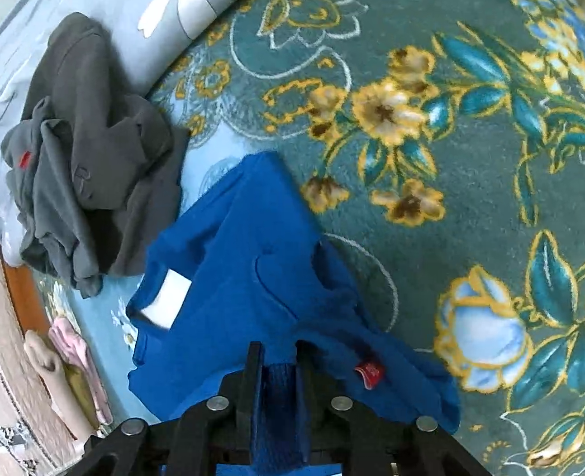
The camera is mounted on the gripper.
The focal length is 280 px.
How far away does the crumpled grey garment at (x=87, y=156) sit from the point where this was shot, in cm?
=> 19.0 cm
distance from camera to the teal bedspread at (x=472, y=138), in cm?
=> 13.0 cm
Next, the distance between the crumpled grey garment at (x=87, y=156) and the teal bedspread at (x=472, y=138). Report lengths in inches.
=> 11.4 in
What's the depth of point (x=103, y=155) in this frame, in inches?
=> 7.5 in
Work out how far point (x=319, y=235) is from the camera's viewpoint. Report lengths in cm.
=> 17.3 cm
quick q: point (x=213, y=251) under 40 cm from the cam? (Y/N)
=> Y
